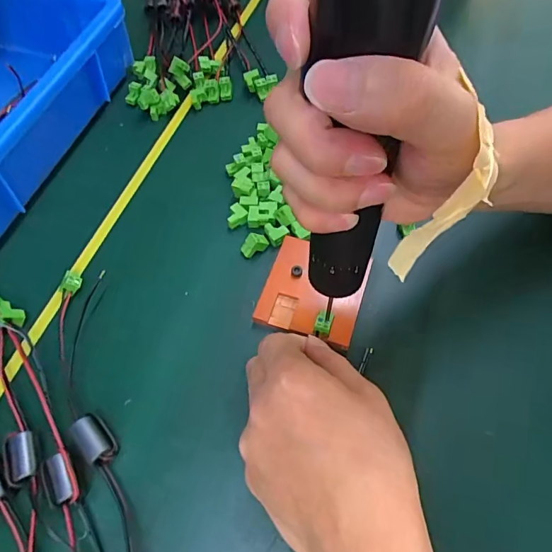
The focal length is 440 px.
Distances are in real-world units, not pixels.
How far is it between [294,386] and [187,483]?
109mm

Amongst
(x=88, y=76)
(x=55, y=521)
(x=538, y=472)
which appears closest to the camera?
(x=55, y=521)

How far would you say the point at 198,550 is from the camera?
0.827 feet

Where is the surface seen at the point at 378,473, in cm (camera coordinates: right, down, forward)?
(4.7, 9.0, 19.8)

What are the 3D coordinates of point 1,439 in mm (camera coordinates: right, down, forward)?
(-173, 104, 275)

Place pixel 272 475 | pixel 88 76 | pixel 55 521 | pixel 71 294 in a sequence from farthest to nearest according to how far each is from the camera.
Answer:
pixel 88 76 → pixel 71 294 → pixel 55 521 → pixel 272 475

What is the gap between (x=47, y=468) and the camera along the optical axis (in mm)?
265

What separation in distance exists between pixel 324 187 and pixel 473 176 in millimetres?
56

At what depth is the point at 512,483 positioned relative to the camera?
0.276 meters

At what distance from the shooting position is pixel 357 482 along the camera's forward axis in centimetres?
19.5

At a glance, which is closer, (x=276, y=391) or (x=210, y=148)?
(x=276, y=391)

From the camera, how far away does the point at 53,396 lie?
0.290 meters

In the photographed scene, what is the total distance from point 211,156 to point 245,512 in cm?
31.0

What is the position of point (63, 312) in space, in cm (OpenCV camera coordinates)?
(-15.8, 2.7, 32.4)

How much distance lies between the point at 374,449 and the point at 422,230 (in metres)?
0.105

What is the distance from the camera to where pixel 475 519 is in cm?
26.6

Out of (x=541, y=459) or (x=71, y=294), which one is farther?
(x=71, y=294)

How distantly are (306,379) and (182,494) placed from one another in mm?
118

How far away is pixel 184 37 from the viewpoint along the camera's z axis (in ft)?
1.610

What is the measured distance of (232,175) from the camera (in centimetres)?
38.9

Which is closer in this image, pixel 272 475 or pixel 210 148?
pixel 272 475

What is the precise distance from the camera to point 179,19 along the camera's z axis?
502mm

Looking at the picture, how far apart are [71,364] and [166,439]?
0.281 ft
